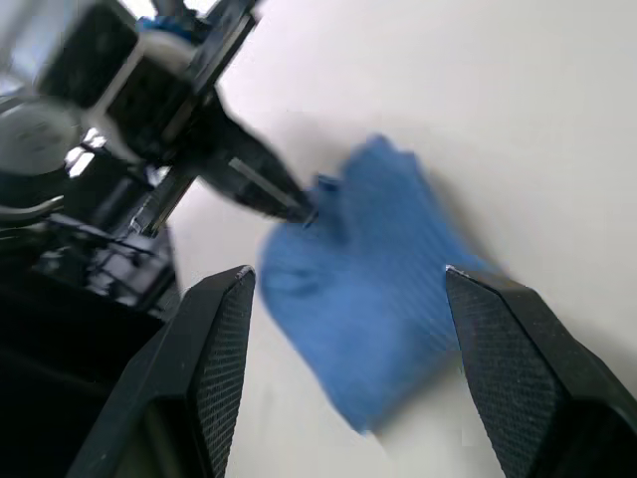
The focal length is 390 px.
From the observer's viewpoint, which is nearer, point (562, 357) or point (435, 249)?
point (562, 357)

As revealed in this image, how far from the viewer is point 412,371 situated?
13.8 centimetres

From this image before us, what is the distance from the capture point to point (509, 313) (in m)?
0.070

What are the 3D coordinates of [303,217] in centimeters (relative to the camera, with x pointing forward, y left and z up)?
(15.8, 0.6, 0.8)

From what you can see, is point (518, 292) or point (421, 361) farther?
point (421, 361)

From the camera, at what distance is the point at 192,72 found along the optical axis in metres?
0.177

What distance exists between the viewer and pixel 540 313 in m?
0.069

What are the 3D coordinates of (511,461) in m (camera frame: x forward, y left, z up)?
(0.069, -0.035, -0.040)

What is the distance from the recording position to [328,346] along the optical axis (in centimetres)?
17.1

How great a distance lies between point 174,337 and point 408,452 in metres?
0.113

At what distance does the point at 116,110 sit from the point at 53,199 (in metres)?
0.170

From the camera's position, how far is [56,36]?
0.487 feet

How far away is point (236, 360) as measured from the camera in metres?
0.081

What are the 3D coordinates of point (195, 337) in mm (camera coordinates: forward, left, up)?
(65, 20, -17)

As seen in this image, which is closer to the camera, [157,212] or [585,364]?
[585,364]

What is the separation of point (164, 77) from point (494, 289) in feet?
0.560

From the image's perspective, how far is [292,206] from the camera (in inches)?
6.27

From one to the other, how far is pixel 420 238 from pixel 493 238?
0.095 feet

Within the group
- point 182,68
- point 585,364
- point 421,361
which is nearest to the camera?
point 585,364

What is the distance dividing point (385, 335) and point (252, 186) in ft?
0.267

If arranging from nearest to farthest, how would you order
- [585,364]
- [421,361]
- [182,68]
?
[585,364] < [421,361] < [182,68]

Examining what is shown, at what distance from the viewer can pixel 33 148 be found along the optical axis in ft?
0.801

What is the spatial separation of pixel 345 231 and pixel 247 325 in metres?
0.099
